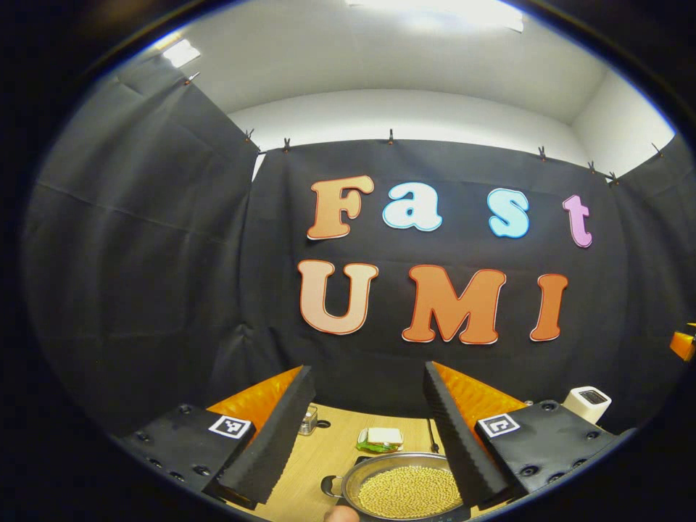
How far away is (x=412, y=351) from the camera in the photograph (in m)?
0.735

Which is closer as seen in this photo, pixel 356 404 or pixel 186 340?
pixel 186 340

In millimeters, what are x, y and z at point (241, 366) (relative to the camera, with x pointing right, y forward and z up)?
(-463, 824, -508)

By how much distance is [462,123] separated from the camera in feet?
5.305

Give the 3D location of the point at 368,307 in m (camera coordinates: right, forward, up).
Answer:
(0.072, 0.800, -0.185)

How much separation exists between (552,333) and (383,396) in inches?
28.22

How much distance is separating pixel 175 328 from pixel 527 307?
122.1cm

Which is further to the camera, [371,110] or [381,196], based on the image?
[371,110]

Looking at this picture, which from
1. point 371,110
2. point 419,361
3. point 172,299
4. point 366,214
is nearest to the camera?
point 172,299

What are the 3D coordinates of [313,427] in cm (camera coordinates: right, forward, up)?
(-13.2, 60.3, -65.5)

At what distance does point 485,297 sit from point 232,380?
3.406ft

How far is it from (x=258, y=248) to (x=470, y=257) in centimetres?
85.5

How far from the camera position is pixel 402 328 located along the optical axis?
0.756m

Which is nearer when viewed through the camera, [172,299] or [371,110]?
[172,299]

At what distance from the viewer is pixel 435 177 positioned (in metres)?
0.832

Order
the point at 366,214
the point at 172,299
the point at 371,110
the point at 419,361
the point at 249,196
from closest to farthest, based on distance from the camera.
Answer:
the point at 172,299
the point at 419,361
the point at 366,214
the point at 249,196
the point at 371,110

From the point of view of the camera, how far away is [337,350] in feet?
2.663

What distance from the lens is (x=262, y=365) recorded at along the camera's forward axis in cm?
86.2

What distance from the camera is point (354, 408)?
782 millimetres

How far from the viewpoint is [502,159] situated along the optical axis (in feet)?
2.436

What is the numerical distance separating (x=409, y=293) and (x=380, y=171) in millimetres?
586

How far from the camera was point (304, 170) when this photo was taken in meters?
1.030

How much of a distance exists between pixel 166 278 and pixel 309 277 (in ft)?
1.771
